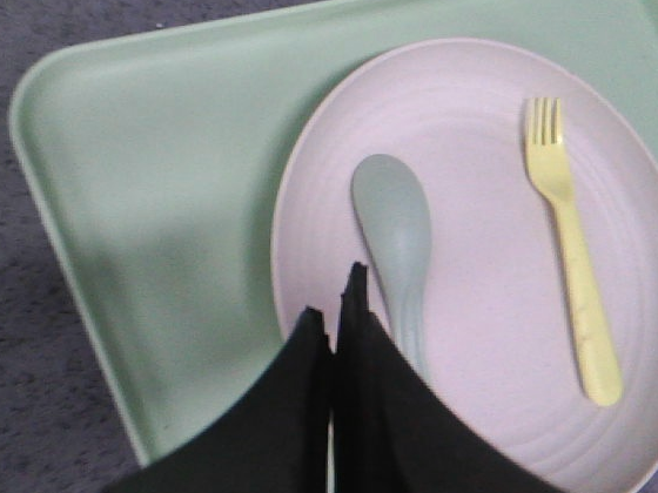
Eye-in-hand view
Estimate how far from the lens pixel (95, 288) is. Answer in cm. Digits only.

22.6

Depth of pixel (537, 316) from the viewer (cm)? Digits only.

29.3

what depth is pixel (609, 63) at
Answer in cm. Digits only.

34.4

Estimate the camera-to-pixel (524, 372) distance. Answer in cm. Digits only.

28.4

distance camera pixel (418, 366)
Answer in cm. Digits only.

26.3

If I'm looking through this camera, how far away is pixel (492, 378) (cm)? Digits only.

27.7

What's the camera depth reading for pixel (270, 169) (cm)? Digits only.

25.7

